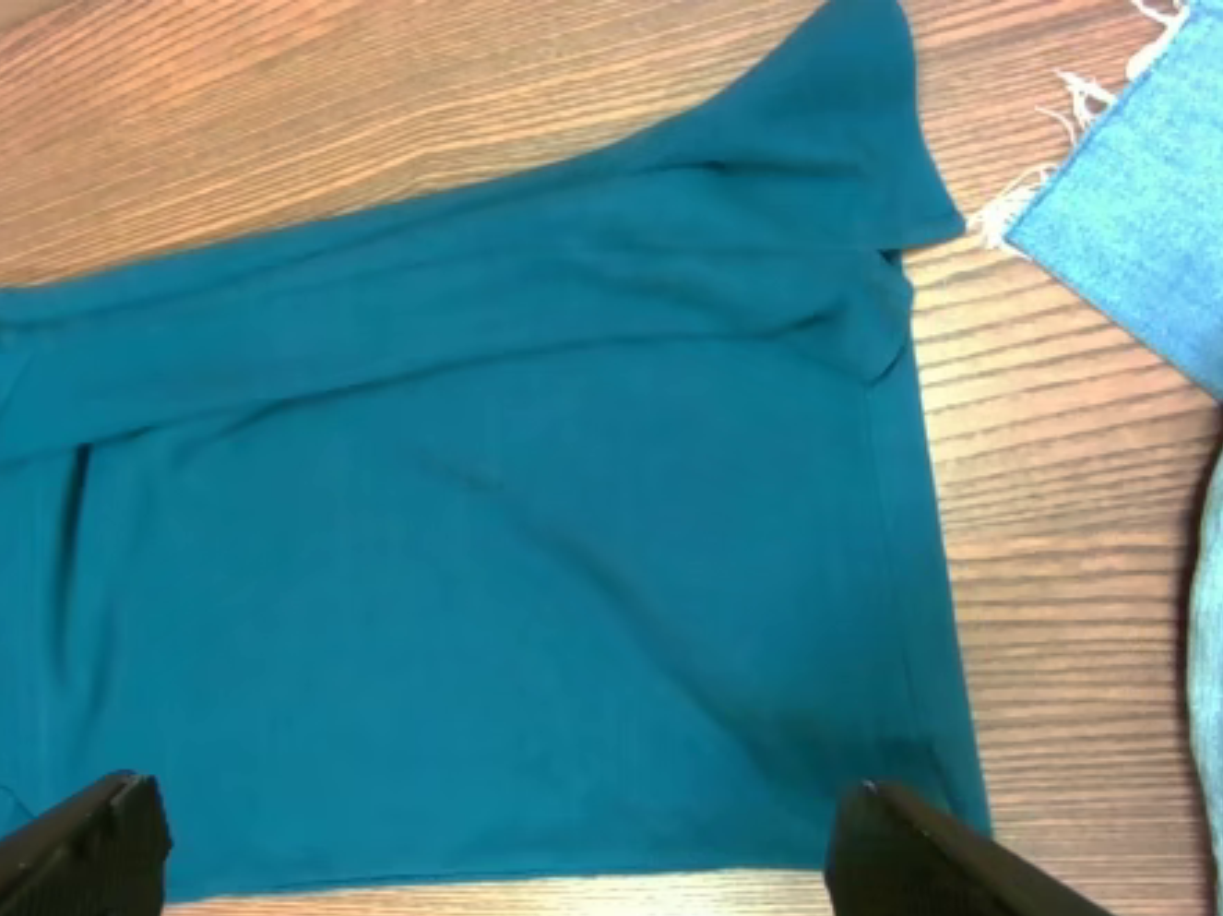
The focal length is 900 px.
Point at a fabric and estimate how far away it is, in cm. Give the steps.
Pixel: (383, 521)
Endpoints: (294, 228), (468, 878)
Apparent size = √((468 - 294)² + (878 - 228)²) = 673 px
Actual size ≈ 33.8 cm
Distance = focal length × actual size / apparent size = 900 × 33.8 / 673 = 45.2 cm
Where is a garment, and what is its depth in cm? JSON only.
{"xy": [1207, 220], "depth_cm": 33.5}
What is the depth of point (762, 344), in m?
0.39
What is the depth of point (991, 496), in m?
0.36
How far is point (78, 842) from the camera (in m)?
0.08
